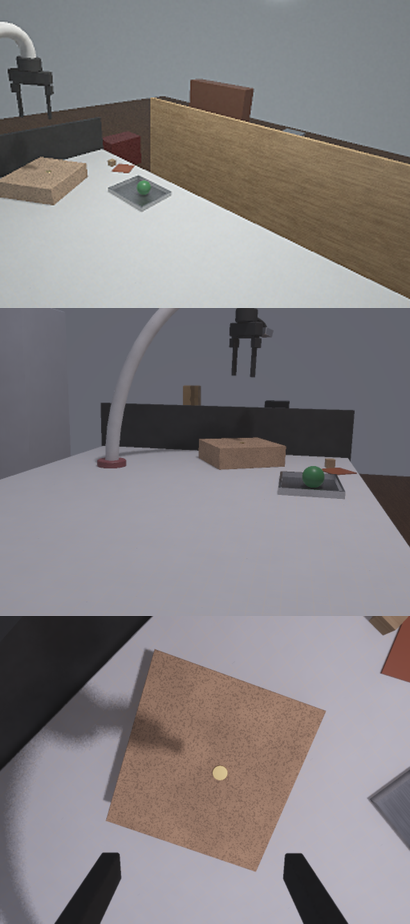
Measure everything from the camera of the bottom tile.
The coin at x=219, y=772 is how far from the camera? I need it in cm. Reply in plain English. I'd say 35.5 centimetres.
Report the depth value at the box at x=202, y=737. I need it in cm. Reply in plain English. 34.9 centimetres from the camera.
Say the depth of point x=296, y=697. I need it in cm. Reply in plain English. About 39.8 centimetres.
